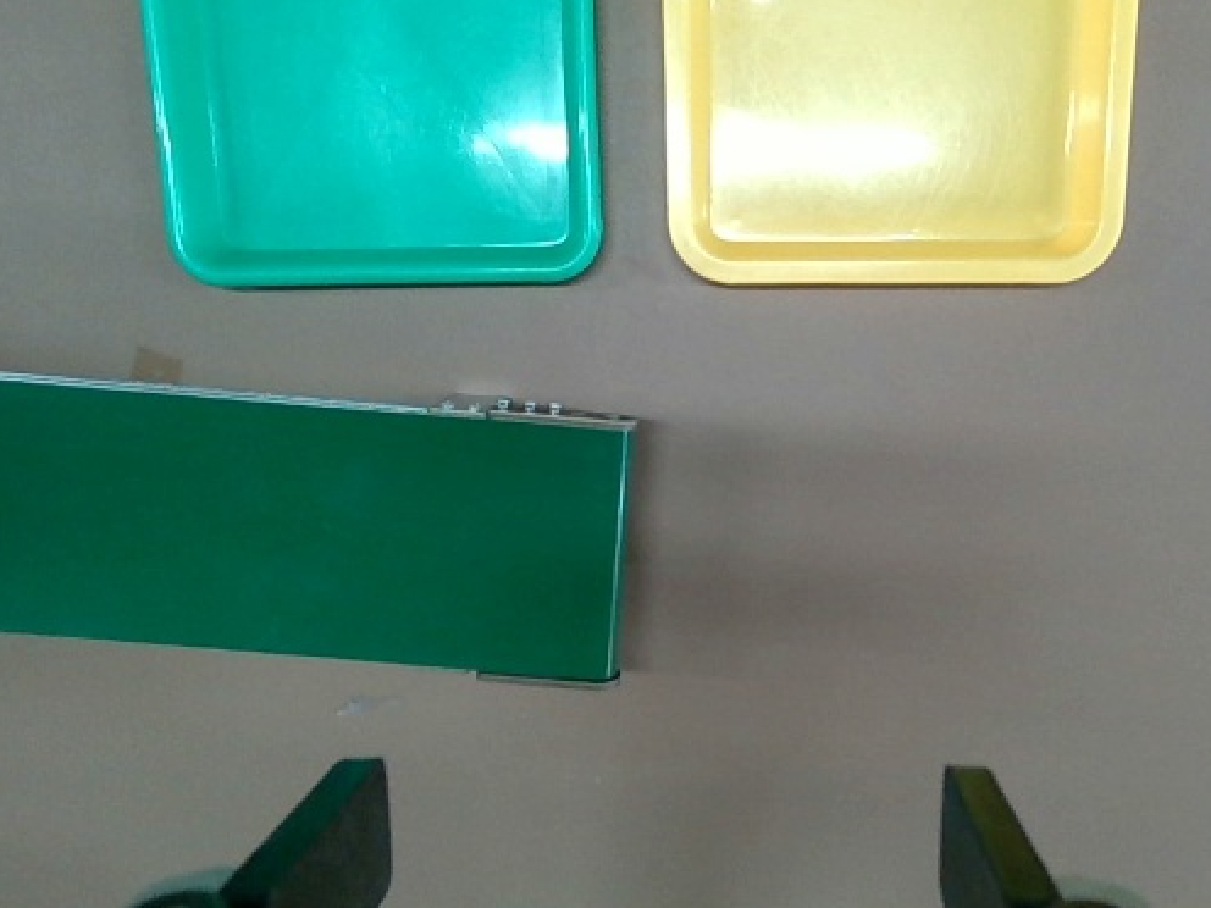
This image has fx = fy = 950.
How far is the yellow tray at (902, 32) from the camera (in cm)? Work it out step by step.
Actual span: about 26.3 cm
Edges: (667, 69), (1131, 69)
Apparent span = 1131 - 667 = 464 px
Depth = focal length * actual span / apparent span = 950 * 26.3 / 464 = 53.8 cm
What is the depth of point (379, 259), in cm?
56.0
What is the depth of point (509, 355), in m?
0.58
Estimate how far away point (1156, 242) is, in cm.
57.3
